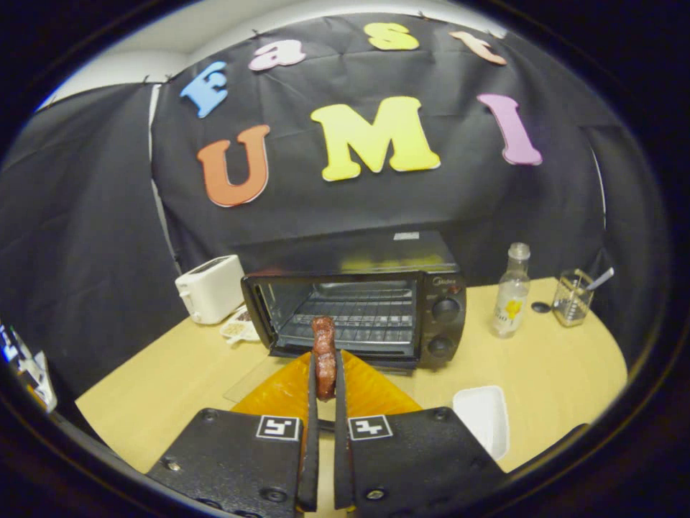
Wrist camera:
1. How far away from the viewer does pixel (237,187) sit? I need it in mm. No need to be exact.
about 718 mm
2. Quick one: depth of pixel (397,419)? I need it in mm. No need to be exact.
about 63 mm
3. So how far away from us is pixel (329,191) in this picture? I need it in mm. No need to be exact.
about 688 mm
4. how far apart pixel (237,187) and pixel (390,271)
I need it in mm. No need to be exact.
about 675 mm
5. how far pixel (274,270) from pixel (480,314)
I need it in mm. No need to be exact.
about 468 mm
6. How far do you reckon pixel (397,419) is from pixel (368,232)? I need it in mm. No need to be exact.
about 660 mm
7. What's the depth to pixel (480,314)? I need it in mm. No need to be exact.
about 464 mm
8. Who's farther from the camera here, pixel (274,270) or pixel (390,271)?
pixel (274,270)
